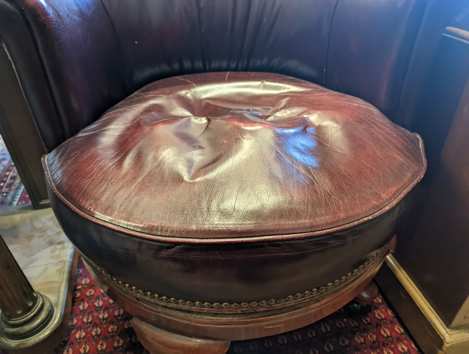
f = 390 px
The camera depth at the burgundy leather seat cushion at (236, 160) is 57 cm.
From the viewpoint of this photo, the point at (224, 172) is 55 cm away.
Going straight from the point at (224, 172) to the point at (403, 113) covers 39 cm.
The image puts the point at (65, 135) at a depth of 67 cm.
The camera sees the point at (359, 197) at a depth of 53 cm.
